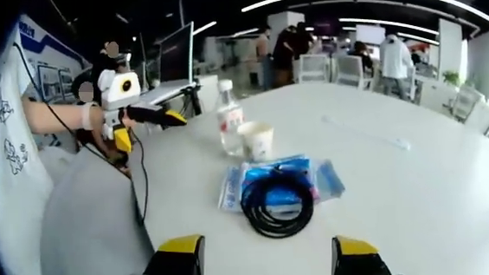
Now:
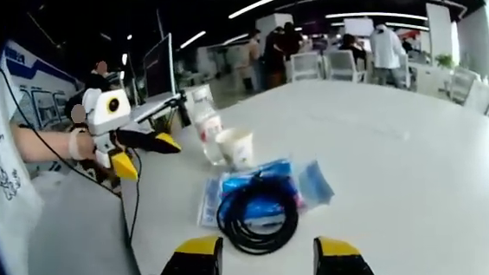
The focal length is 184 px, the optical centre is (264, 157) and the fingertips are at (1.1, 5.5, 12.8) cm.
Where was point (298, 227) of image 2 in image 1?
[313, 216]
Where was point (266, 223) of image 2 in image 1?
[284, 210]
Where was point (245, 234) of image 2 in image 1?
[265, 219]
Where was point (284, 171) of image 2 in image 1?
[302, 166]
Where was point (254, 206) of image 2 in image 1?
[274, 195]
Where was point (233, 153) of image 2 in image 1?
[253, 145]
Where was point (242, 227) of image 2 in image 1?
[263, 213]
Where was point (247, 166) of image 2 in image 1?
[264, 158]
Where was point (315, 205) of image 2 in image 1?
[328, 197]
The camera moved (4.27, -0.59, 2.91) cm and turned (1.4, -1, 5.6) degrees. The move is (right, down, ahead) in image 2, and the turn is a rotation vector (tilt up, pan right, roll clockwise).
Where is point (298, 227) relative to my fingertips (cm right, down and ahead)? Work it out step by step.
Match in image 1: (313, 216)
Lens distortion: too large to triangulate
Depth by eye ≈ 23.8 cm
Right of the camera ≈ 4.7 cm
Down from the camera ≈ 9.7 cm
From the fingertips = (right, down, depth) - fingertips = (4.7, 9.7, 23.8) - (1.1, 5.5, 12.8) = (3.6, 4.2, 11.0) cm
Between the fingers? no
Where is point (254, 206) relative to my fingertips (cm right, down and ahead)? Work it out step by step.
Match in image 1: (274, 195)
Lens distortion: small
Corrected for the turn = (274, 195) rotated by (-1.4, 1, -5.6) degrees = (281, 198)
Shift in x = 281 - 254 = 27 px
Pixels from centre = 281 - 264 = 17 px
Depth = (focal length * move right - pixels from centre * move ahead) / shift = (184 * 4.27 - 17 * 2.91) / 27 = (785.68 - 49.47) / 27 = 736.21 / 27 = 27.3 cm
Right of the camera ≈ -1.6 cm
Down from the camera ≈ 7.5 cm
From the fingertips = (right, down, depth) - fingertips = (-1.6, 7.5, 27.3) - (1.1, 5.5, 12.8) = (-2.7, 2.0, 14.5) cm
Between the fingers? no
